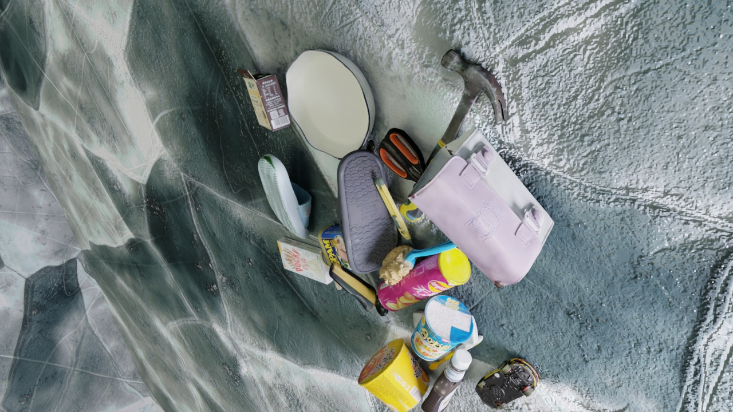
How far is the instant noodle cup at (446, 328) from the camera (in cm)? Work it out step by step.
Opposite edges: (456, 299), (426, 361)
Physical span across the view ≈ 13.1 cm
Span in pixels = sqrt((456 - 426)^2 + (361 - 299)^2) = 69 px
Focal length ≈ 530 px
Distance = focal length * physical span / span in pixels = 530 * 13.1 / 69 = 100.6 cm
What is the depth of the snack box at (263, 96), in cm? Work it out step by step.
Opposite edges: (248, 70), (272, 131)
Physical span across the view ≈ 13.2 cm
Span in pixels = sqrt((272 - 248)^2 + (131 - 70)^2) = 66 px
Distance = focal length * physical span / span in pixels = 530 * 13.2 / 66 = 106.0 cm
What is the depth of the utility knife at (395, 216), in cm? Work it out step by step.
Opposite edges: (378, 177), (410, 246)
Physical span across the view ≈ 14.2 cm
Span in pixels = sqrt((410 - 378)^2 + (246 - 177)^2) = 76 px
Distance = focal length * physical span / span in pixels = 530 * 14.2 / 76 = 99.0 cm
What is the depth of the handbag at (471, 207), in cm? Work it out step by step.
Opposite edges: (435, 155), (537, 257)
Physical span across the view ≈ 21.2 cm
Span in pixels = sqrt((537 - 435)^2 + (257 - 155)^2) = 144 px
Distance = focal length * physical span / span in pixels = 530 * 21.2 / 144 = 78.0 cm
